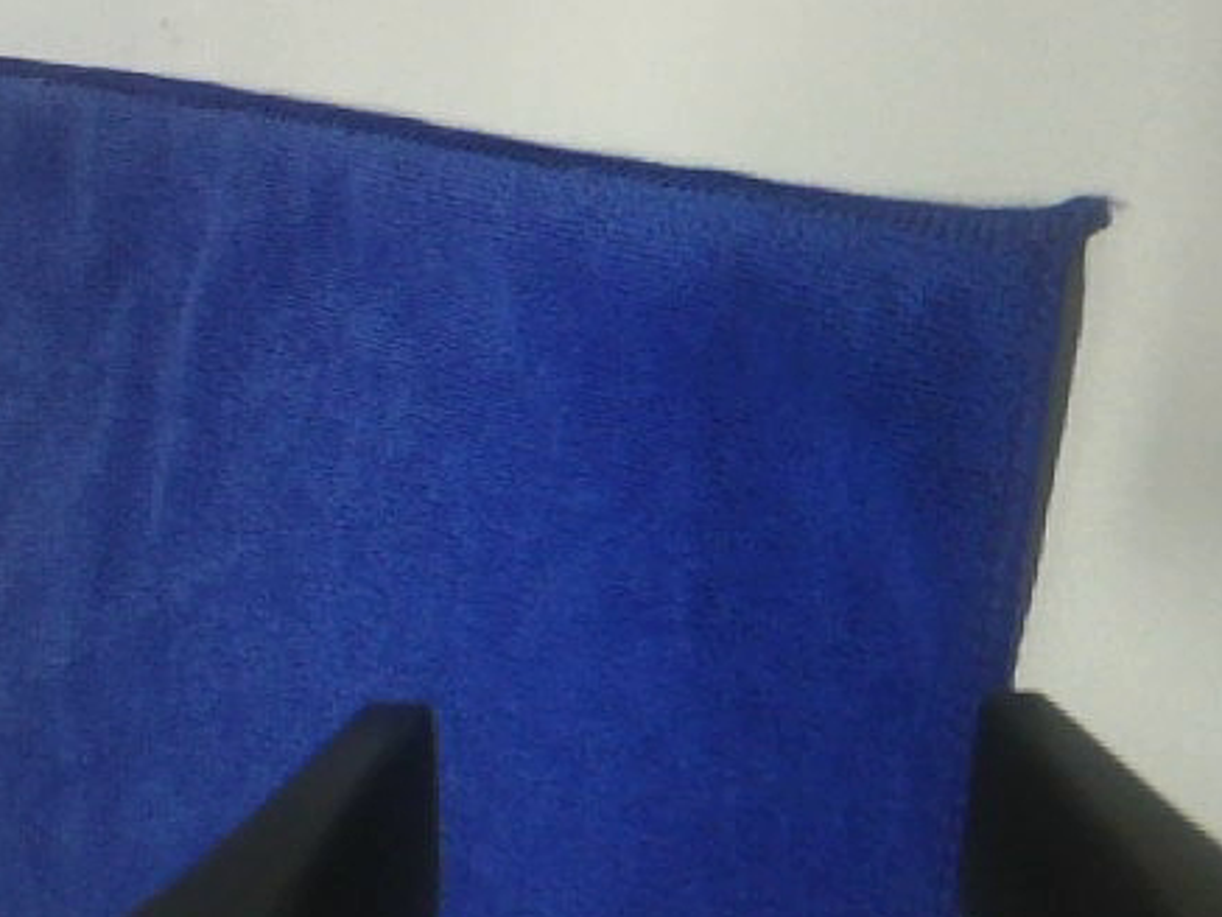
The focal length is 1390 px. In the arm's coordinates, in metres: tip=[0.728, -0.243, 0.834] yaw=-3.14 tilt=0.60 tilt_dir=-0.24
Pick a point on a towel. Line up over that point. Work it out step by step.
Towel: at (272, 415)
Spot straight below the gripper: (1056, 530)
Offset right in the image: about -0.167 m
Offset up in the image: about -0.004 m
Image right, in the arm's axes = (cos(yaw), sin(yaw)) = (cos(-3.14), sin(-3.14)) = (-1.000, -0.002)
Image up, in the arm's axes = (-sin(yaw), cos(yaw)) = (0.002, -1.000)
Move = offset right * image right + offset up * image up = -0.167 * (-1.000, -0.002) + (-0.004) * (0.002, -1.000) = (0.167, 0.004) m
Goal = tip + move = (0.728, -0.243) + (0.167, 0.004) = (0.895, -0.239) m
Distance to move = sqrt(0.167^2 + 0.004^2) = 0.167 m
Lined up before moving (within 0.02 m)? 0.167 >= 0.02, so no
